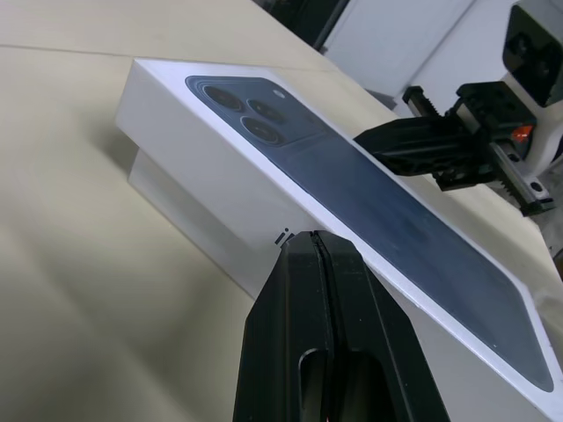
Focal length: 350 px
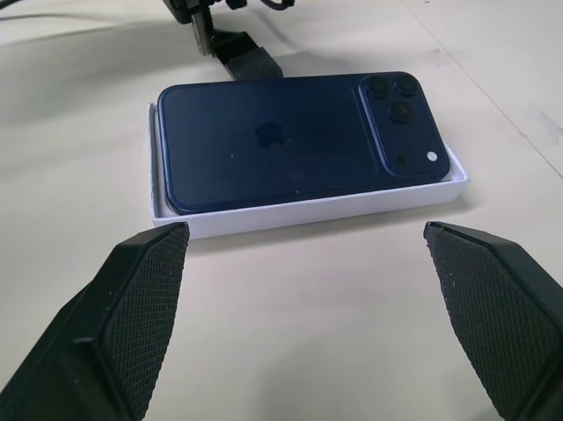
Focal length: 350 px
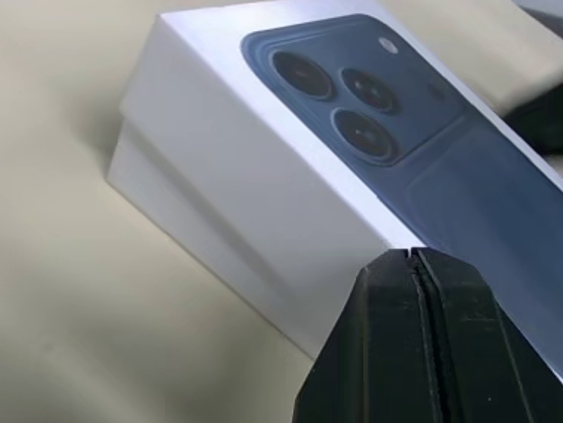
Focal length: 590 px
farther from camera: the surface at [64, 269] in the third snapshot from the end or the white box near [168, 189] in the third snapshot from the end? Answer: white box near [168, 189] in the third snapshot from the end
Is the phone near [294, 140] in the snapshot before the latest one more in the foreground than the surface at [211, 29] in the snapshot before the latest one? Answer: Yes
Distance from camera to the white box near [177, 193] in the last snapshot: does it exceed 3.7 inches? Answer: Yes
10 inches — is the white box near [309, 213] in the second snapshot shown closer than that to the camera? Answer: Yes
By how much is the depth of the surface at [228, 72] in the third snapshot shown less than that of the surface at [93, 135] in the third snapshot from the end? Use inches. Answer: 1.6
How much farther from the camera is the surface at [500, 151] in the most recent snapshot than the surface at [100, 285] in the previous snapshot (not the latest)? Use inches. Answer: 3.9
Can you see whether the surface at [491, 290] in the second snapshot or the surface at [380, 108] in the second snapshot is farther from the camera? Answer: surface at [380, 108] in the second snapshot
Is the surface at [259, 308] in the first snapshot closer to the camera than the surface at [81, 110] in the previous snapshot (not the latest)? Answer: Yes
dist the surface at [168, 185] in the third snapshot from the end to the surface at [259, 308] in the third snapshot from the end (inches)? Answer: 3.1
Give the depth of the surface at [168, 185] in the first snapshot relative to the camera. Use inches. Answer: 5.1
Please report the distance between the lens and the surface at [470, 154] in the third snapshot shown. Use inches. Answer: 6.0
